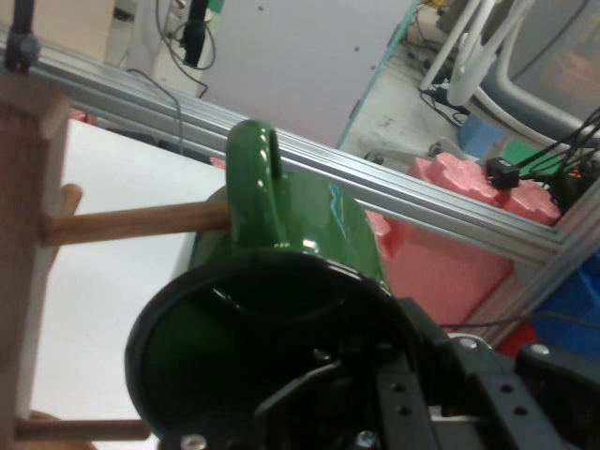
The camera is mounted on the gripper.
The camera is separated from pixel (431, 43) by 3852 mm.
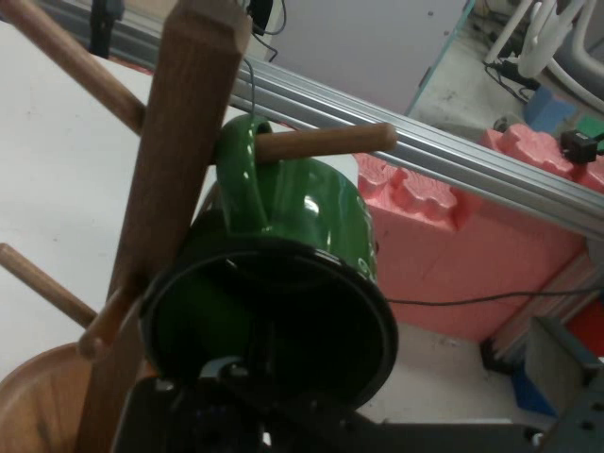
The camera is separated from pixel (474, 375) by 1411 mm.
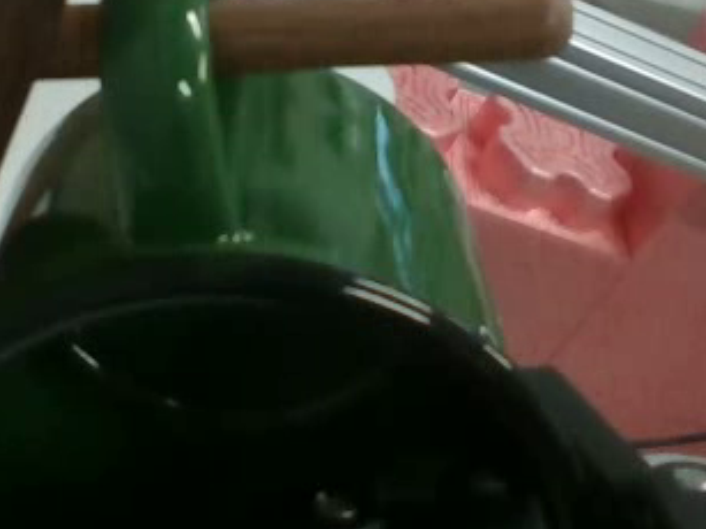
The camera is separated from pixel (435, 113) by 1171 mm.
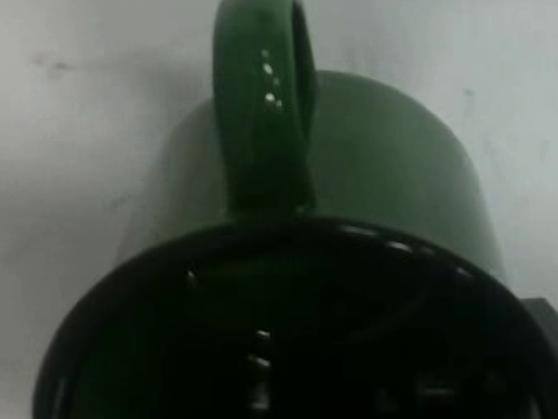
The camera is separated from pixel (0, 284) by 332 mm.
